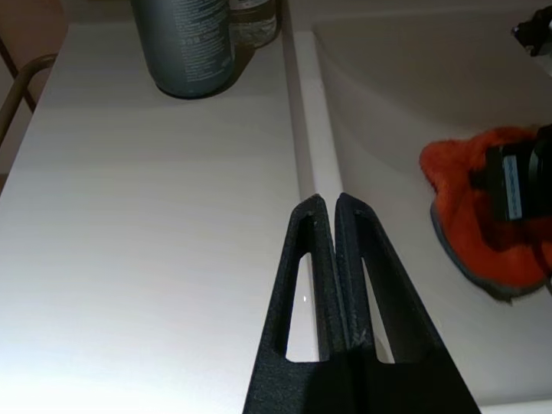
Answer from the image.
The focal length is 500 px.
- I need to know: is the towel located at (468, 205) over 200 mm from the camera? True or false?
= True
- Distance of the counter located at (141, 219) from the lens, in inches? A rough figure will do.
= 14
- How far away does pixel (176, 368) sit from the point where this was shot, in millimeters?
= 277
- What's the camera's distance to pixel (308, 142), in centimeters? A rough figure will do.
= 31
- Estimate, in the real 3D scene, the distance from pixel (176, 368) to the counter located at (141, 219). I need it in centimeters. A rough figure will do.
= 12
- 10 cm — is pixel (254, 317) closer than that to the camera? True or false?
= False
